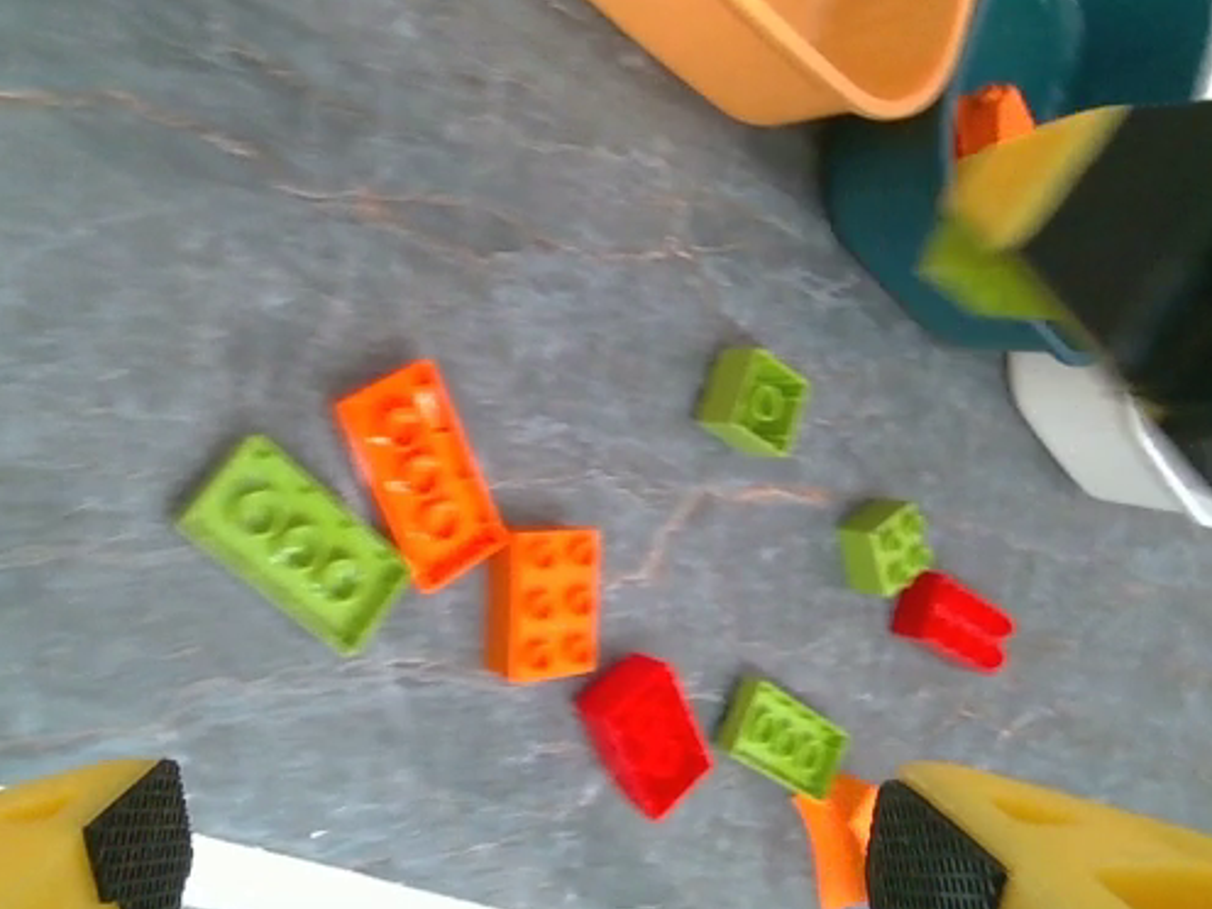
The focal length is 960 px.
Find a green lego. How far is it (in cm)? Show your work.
Pixel: (753, 399)
Opposite edges: (738, 448), (769, 355)
Size in the image = √((769 − 738)² + (448 − 355)²) = 98 px
True size ≈ 3.7 cm
Depth = focal length × true size ÷ size in the image = 960 × 3.7 ÷ 98 = 36.2 cm
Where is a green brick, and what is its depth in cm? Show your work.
Pixel: (265, 519)
Opposite edges: (263, 592), (335, 497)
Size in the image = √((335 − 263)² + (592 − 497)²) = 119 px
True size ≈ 3.3 cm
Depth = focal length × true size ÷ size in the image = 960 × 3.3 ÷ 119 = 26.6 cm
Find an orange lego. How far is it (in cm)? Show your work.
Pixel: (399, 421)
Opposite edges: (381, 379), (463, 572)
Size in the image = √((463 − 381)² + (572 − 379)²) = 210 px
True size ≈ 6.4 cm
Depth = focal length × true size ÷ size in the image = 960 × 6.4 ÷ 210 = 29.3 cm
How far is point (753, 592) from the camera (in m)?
0.391
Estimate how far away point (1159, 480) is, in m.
0.457
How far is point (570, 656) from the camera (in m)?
0.311
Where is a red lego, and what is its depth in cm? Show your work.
Pixel: (643, 734)
Opposite edges: (609, 668), (684, 793)
Size in the image = √((684 − 609)² + (793 − 668)²) = 146 px
True size ≈ 5.4 cm
Depth = focal length × true size ÷ size in the image = 960 × 5.4 ÷ 146 = 35.5 cm
